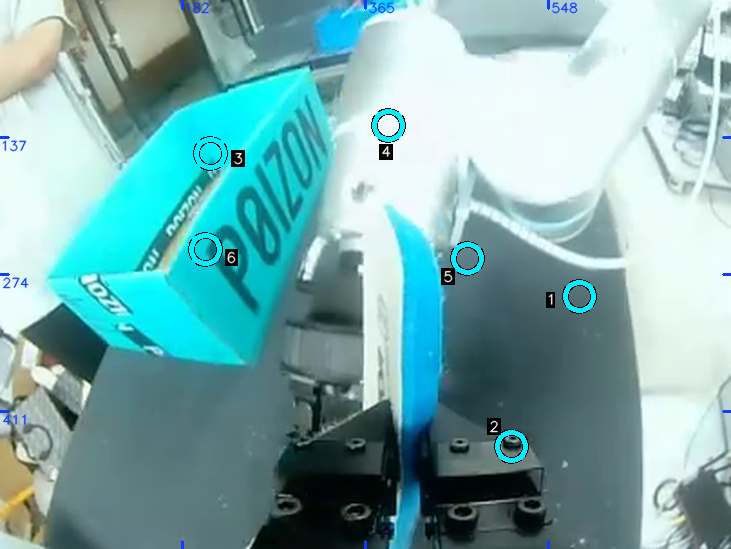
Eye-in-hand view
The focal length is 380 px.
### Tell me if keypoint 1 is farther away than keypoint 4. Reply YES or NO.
YES

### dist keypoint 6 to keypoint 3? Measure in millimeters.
429mm

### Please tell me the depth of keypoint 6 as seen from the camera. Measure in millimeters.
332mm

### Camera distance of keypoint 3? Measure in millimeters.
673mm

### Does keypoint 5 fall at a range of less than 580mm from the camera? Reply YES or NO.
YES

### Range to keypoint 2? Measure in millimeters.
86mm

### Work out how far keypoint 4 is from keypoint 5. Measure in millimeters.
206mm

